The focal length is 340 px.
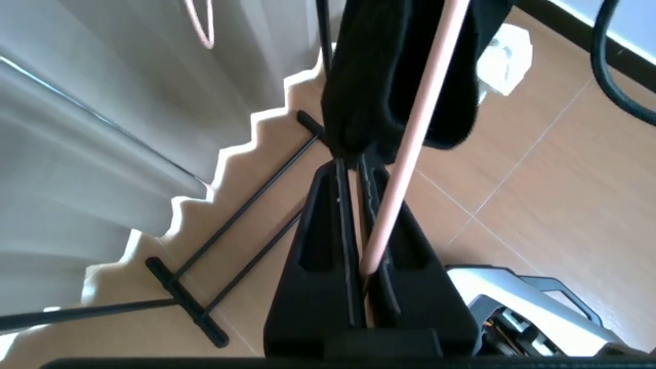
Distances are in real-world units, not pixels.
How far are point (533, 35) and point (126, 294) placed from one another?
186.4 cm

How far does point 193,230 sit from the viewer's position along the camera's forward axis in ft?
4.029

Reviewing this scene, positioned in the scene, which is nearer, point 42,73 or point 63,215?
point 42,73

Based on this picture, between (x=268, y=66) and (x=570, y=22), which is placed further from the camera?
(x=570, y=22)

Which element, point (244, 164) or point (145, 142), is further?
point (244, 164)

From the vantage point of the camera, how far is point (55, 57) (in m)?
0.569

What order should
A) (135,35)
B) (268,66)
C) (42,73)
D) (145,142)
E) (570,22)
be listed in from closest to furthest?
1. (42,73)
2. (135,35)
3. (145,142)
4. (268,66)
5. (570,22)

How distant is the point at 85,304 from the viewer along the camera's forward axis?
1178 millimetres

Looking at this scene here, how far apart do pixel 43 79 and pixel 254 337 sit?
3.015ft

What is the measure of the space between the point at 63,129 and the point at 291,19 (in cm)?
69.7

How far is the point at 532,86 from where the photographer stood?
4.214 feet

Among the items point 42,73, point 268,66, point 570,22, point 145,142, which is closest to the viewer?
point 42,73

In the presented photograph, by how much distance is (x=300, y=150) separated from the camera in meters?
1.268

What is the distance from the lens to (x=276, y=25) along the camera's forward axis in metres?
1.033

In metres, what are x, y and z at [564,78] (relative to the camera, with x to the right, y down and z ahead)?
(0.941, -0.414, 1.283)

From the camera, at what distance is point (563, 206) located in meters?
1.152

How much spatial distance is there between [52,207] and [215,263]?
0.526 meters

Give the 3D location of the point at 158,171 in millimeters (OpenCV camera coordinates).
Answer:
(-471, -36, 950)

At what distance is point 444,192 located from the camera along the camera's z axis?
3.932ft

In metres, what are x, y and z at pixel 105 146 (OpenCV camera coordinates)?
(-0.498, -0.088, 0.757)

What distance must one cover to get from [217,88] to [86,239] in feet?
1.933

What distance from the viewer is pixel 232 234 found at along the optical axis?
121.3 cm

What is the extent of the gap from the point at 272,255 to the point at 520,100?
110.5 centimetres
